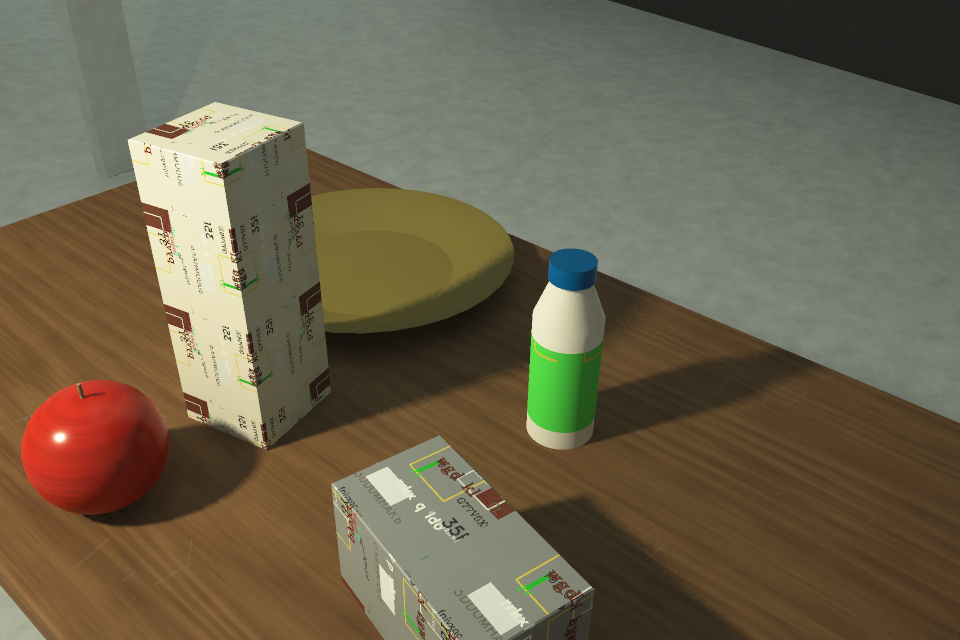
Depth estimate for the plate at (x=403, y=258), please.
Roughly 80.7 centimeters.
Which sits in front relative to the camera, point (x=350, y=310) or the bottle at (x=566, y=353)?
The bottle at (x=566, y=353).
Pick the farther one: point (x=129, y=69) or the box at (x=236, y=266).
Point (x=129, y=69).
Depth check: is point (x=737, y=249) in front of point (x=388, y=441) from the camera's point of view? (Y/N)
N.
